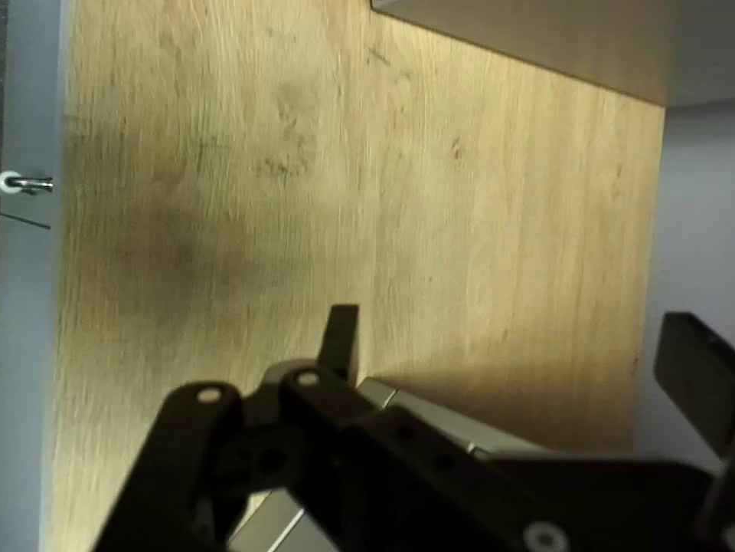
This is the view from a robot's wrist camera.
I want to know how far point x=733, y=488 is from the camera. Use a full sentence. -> From the viewpoint of this photo, point x=733, y=488 is 7.6 cm away.
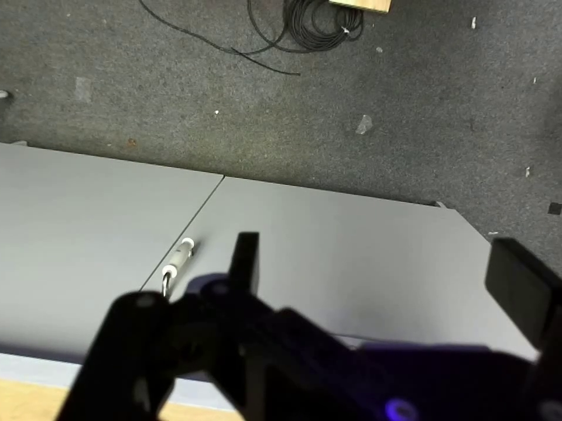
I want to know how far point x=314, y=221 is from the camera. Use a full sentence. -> From the viewpoint of this photo, point x=314, y=221 is 85.4 cm away.
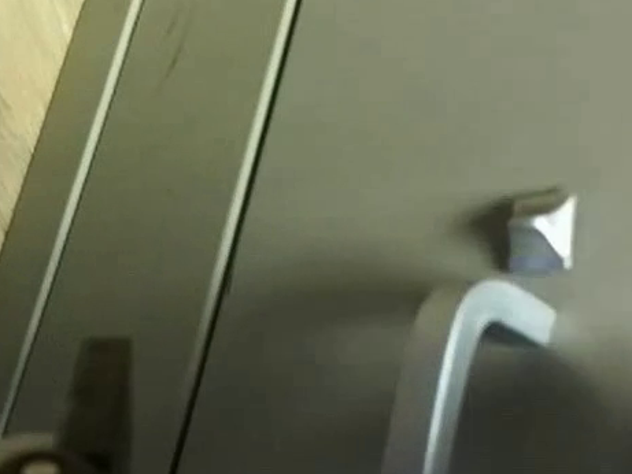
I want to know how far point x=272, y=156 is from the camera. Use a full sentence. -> From the viewpoint of this photo, point x=272, y=156 is 28.6 cm away.
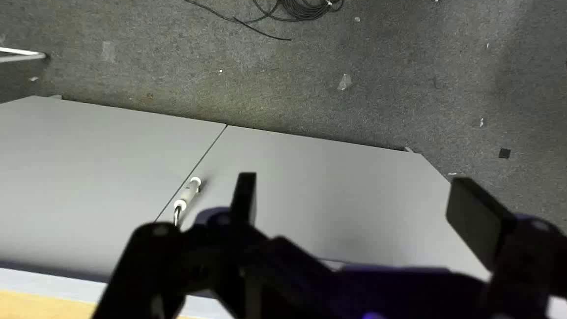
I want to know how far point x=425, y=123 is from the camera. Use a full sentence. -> From the viewpoint of this photo, point x=425, y=123 is 112.0 cm away.
